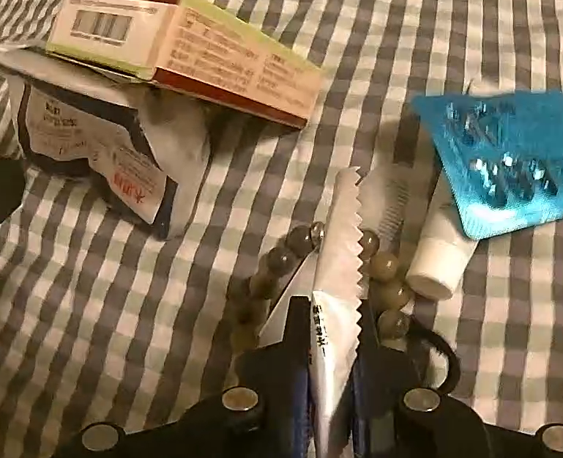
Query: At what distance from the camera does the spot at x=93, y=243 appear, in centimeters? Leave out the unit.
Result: 20.5
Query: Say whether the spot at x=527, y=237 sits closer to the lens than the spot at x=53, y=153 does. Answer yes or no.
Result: yes
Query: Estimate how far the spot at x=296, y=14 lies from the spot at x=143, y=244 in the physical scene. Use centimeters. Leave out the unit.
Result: 15.6
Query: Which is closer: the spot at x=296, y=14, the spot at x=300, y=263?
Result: spot at x=300, y=263
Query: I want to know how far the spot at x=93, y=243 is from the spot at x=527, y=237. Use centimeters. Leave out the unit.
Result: 19.5
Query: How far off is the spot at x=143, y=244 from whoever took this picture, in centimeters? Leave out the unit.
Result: 20.1
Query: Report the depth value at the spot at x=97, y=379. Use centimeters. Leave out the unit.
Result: 17.5
